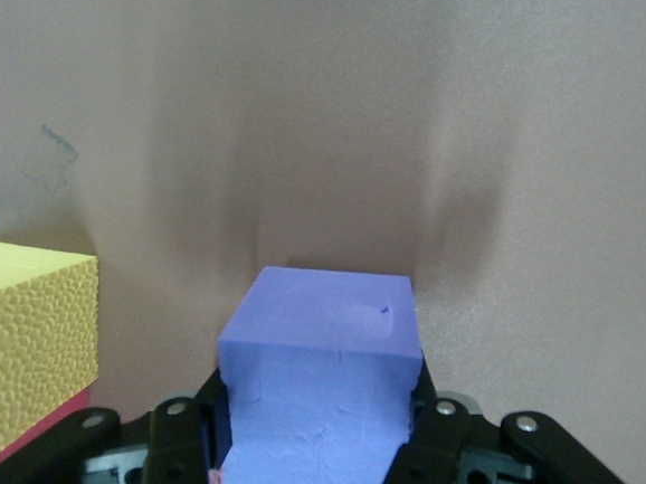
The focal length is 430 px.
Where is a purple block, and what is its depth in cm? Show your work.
Position in the image: (320, 347)
Edges: (221, 375), (418, 375)
Apparent size = 418 - 221 = 197 px
Real size ~ 5.6 cm
Depth = focal length * real size / apparent size = 430 * 5.6 / 197 = 12.2 cm
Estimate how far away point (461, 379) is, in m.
0.184
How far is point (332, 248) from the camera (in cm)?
18.1
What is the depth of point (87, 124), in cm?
18.4
